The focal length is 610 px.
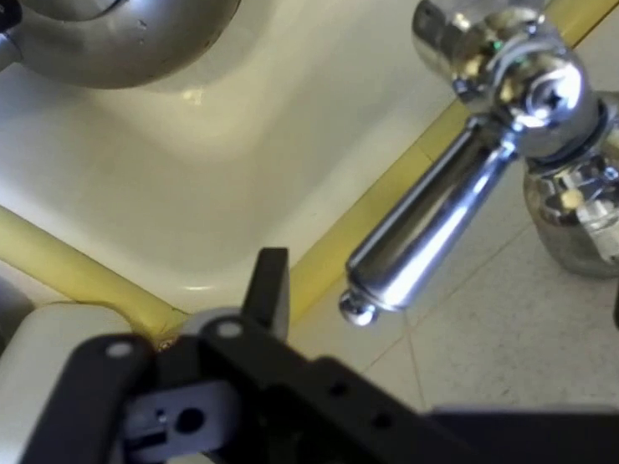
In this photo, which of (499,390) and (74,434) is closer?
(74,434)

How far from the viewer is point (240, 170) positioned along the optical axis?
49.3 cm

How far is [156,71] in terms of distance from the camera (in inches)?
15.66

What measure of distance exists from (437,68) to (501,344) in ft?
0.378

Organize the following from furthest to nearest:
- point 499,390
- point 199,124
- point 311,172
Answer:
1. point 199,124
2. point 311,172
3. point 499,390

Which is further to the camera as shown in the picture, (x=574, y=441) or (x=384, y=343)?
(x=384, y=343)

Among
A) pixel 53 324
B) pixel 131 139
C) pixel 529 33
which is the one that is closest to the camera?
pixel 529 33

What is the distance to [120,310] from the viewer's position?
39.9cm

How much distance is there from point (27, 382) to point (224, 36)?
28.6cm

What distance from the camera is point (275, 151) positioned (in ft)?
1.573

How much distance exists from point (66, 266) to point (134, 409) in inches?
12.26

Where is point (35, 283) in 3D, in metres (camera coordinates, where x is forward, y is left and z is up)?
(0.385, 0.167, -0.031)

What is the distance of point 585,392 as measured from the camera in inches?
7.64

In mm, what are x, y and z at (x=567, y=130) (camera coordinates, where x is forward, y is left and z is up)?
(192, -83, 33)

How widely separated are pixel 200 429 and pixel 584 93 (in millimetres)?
106

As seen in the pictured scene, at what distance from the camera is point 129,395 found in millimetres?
100

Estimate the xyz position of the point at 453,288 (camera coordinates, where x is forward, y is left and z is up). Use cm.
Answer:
(28.0, -6.6, -2.6)

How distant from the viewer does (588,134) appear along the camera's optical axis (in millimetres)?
195

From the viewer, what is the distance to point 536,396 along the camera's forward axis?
0.684ft

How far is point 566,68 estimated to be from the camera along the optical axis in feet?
0.424

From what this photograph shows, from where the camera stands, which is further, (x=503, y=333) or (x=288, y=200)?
(x=288, y=200)

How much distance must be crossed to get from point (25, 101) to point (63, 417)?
0.385 metres

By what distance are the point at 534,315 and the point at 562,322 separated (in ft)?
0.047
